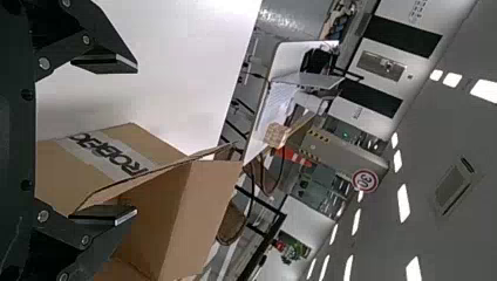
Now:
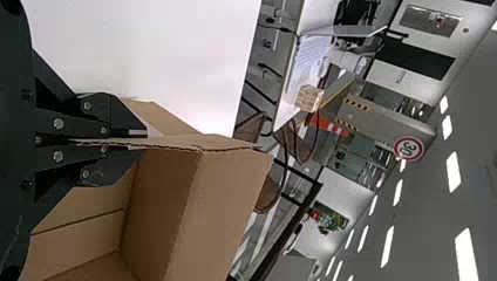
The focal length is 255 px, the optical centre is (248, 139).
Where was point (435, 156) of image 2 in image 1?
[388, 187]
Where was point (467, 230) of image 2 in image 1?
[416, 258]
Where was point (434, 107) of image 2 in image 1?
[386, 142]
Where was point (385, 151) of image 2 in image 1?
[344, 181]
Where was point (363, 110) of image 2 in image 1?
[325, 142]
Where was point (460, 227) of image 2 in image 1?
[410, 256]
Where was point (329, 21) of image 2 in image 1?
[296, 69]
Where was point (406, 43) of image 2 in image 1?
[362, 83]
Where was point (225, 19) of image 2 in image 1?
[211, 80]
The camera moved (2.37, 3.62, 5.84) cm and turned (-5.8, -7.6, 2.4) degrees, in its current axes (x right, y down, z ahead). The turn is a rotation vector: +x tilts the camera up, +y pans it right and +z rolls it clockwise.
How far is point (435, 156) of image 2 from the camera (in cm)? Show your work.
Match in image 1: (388, 187)
Lens distortion: small
With the camera's turn undone = (388, 187) rotated by (5.8, 7.6, -2.4) degrees = (435, 157)
Shift in y = 157 − 156 = 1 px, too small to triangulate
Depth by eye ≈ 600.2 cm
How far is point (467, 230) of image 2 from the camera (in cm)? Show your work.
Match in image 1: (416, 258)
Lens distortion: small
With the camera's turn undone = (416, 258) rotated by (5.8, 7.6, -2.4) degrees = (466, 230)
Shift in x = 466 − 467 = -1 px, too small to triangulate
Depth by eye ≈ 322.3 cm
